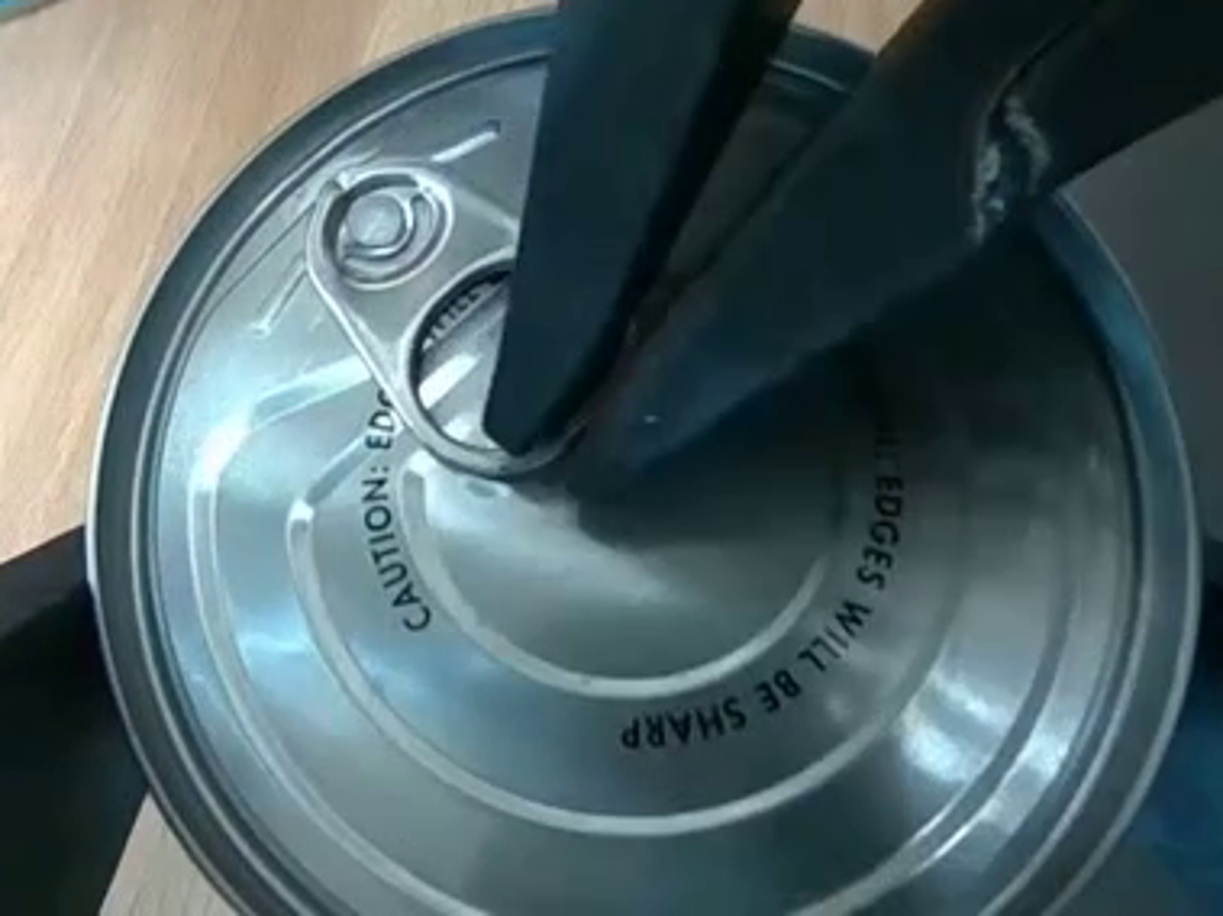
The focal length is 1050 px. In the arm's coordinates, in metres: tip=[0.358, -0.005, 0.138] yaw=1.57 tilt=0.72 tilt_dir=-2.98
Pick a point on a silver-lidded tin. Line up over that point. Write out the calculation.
Silver-lidded tin: at (646, 559)
Going straight down, the gripper lands at: (618, 527)
Offset right in the image ≈ 0.004 m
Offset up in the image ≈ -0.009 m
Image right, in the arm's axes = (cos(yaw), sin(yaw)) = (cos(1.57), sin(1.57)) = (0.001, 1.000)
Image up, in the arm's axes = (-sin(yaw), cos(yaw)) = (-1.000, 0.001)
Move = offset right · image right + offset up · image up = 0.004 · (0.001, 1.000) + (-0.009) · (-1.000, 0.001) = (0.009, 0.004) m
Target = tip + move = (0.358, -0.005) + (0.009, 0.004) = (0.367, -0.001) m
Length of the move = √(0.009² + 0.004²) = 0.010 m
Lined up before the move (within 0.02 m)? 0.010 < 0.02, so yes
